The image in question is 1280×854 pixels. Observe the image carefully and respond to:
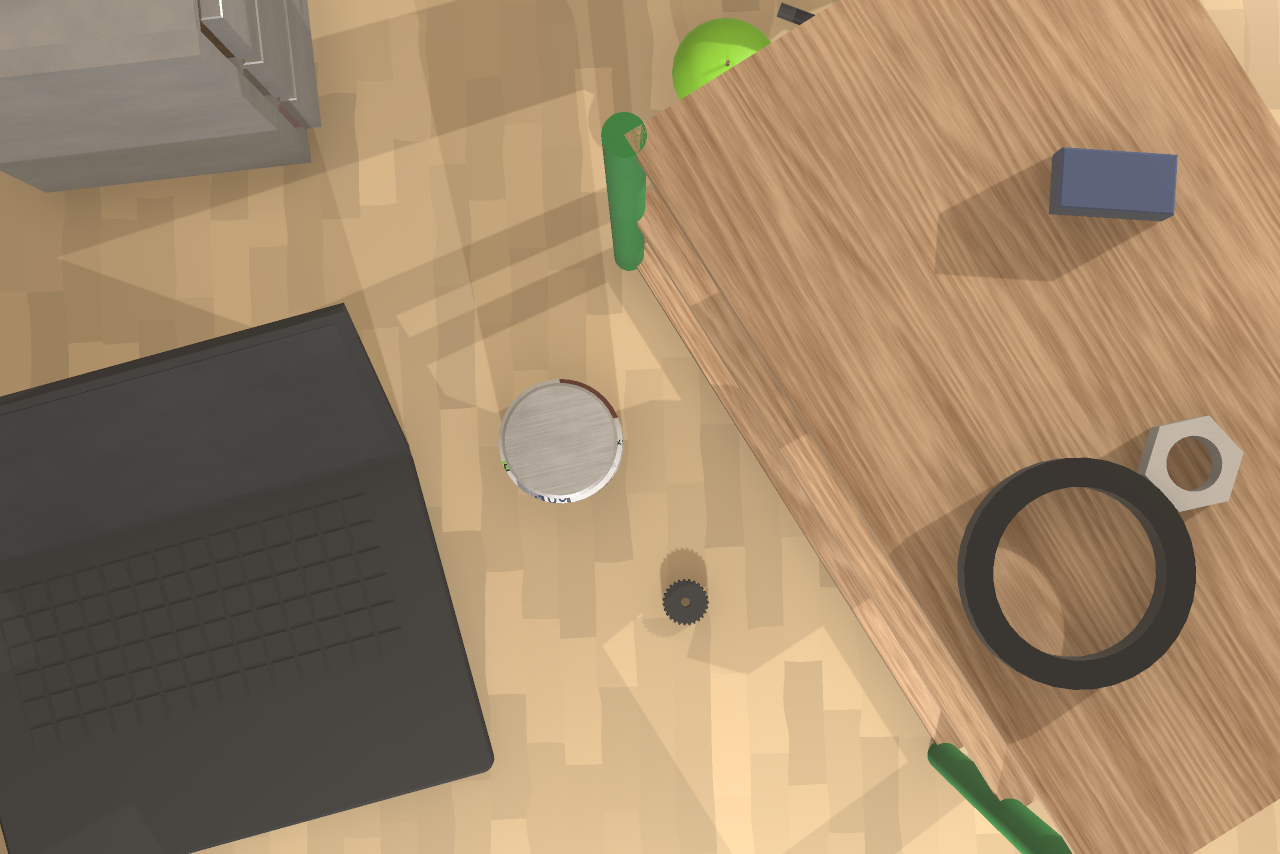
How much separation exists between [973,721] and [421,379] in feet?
1.677

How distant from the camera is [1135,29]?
1154mm

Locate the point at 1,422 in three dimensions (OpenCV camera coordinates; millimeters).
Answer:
(-396, -3, 1593)

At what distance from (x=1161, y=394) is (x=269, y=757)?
817 mm

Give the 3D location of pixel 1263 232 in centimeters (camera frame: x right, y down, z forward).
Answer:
(27.9, -8.7, 115.2)

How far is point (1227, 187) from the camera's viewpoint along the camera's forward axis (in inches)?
45.36

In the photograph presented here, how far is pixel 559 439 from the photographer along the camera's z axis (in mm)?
1642

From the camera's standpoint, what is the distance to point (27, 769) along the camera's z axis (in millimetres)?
1760

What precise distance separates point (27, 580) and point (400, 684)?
0.871ft

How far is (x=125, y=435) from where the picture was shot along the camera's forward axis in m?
1.645

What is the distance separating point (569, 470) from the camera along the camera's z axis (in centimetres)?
164.1

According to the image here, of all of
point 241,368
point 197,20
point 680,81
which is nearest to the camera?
point 197,20

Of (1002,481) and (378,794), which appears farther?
(378,794)

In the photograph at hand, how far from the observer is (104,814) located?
1.760 meters

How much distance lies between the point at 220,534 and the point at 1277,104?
78.8 centimetres

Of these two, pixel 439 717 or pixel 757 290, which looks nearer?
pixel 757 290

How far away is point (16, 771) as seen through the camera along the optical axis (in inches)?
69.31

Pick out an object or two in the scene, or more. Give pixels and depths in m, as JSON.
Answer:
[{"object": "nut", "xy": [1217, 449], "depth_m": 1.131}, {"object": "gear", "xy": [685, 611], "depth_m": 1.762}]
